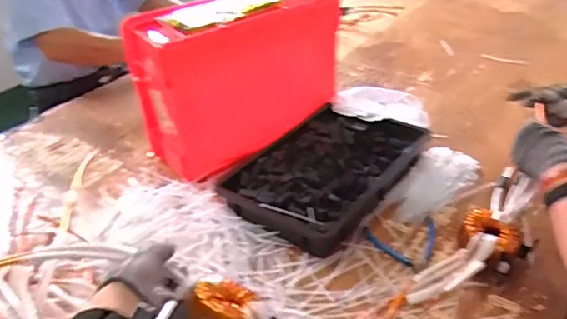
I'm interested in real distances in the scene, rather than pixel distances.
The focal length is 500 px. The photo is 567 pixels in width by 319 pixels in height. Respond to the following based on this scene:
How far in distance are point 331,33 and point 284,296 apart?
54.8 cm

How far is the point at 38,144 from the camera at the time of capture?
3.936 ft

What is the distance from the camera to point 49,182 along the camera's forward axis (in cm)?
107.6

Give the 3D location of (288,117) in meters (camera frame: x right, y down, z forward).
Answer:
(0.011, -0.085, 1.033)

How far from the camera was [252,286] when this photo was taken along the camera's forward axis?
73.5 cm

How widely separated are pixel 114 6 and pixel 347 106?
2.866 ft

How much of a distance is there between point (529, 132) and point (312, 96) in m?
0.426

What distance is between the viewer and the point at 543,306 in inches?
27.33

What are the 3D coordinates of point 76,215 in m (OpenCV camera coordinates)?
(-0.388, 0.105, 0.934)

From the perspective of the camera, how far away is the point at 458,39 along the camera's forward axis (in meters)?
1.517

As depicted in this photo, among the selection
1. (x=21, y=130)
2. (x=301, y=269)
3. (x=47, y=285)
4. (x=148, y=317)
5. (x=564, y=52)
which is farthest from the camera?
(x=564, y=52)

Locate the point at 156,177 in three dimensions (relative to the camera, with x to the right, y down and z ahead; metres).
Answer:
(-0.267, 0.039, 1.050)

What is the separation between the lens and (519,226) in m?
0.822

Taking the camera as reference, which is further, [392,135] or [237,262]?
[392,135]

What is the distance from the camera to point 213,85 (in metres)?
0.908

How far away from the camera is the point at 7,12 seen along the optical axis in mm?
1323

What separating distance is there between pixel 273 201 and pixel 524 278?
0.406 metres

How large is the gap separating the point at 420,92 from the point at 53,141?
909 millimetres

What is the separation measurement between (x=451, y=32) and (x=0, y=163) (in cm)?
128.4

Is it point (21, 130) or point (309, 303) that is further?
point (21, 130)

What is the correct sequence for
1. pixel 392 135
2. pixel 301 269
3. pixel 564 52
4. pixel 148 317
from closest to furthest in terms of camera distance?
pixel 148 317 → pixel 301 269 → pixel 392 135 → pixel 564 52

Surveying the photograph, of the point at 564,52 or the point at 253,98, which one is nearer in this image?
the point at 253,98

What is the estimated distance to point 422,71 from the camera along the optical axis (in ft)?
4.450
